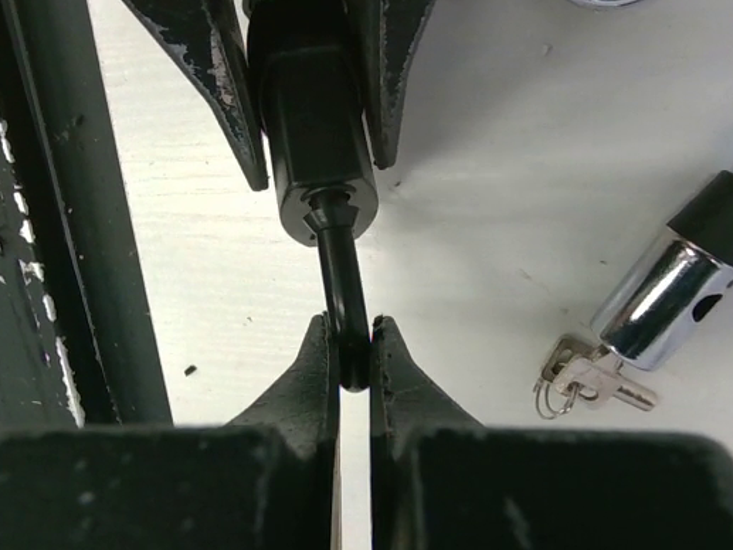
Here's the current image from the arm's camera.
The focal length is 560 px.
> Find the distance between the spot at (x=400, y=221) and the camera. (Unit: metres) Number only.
0.191
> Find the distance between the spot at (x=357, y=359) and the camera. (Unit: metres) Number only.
0.109
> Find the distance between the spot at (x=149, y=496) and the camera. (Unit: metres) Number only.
0.032
